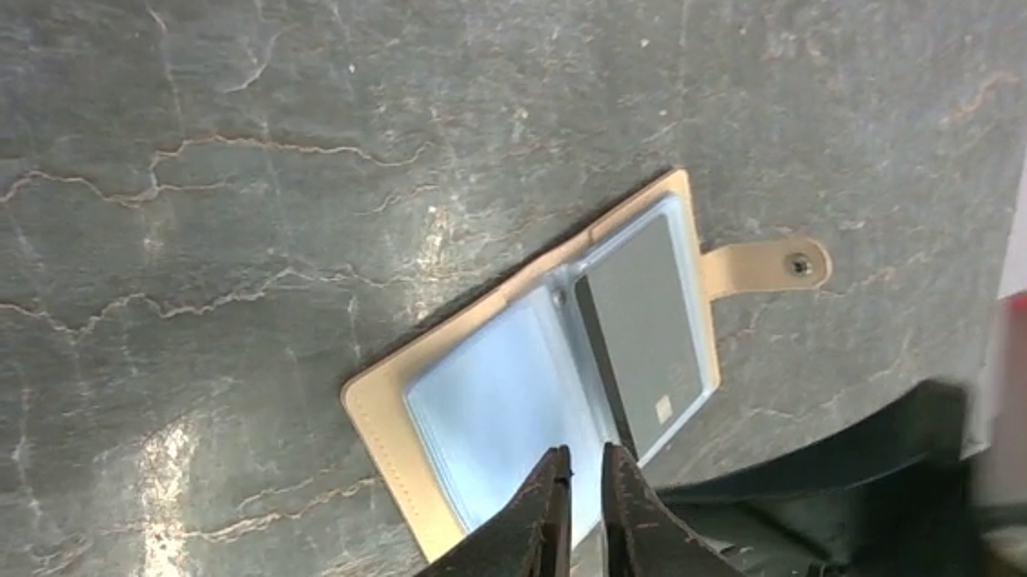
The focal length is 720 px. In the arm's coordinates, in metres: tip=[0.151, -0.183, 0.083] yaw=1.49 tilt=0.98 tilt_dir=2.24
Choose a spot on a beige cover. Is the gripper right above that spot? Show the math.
Beige cover: at (778, 264)
Where the gripper would land: (380, 396)
Offset right in the image ~ 0.165 m
Offset up in the image ~ 0.026 m
Image right, in the arm's axes = (cos(yaw), sin(yaw)) = (cos(1.49), sin(1.49)) = (0.081, 0.997)
Image up, in the arm's axes = (-sin(yaw), cos(yaw)) = (-0.997, 0.081)
Move = offset right * image right + offset up * image up = 0.165 * (0.081, 0.997) + 0.026 * (-0.997, 0.081) = (-0.013, 0.167) m
New position = tip + move = (0.151, -0.183) + (-0.013, 0.167) = (0.138, -0.016) m
Length of the move = sqrt((-0.013)**2 + 0.167**2) = 0.168 m
Lined up (within 0.02 m)? 0.168 >= 0.02, so no
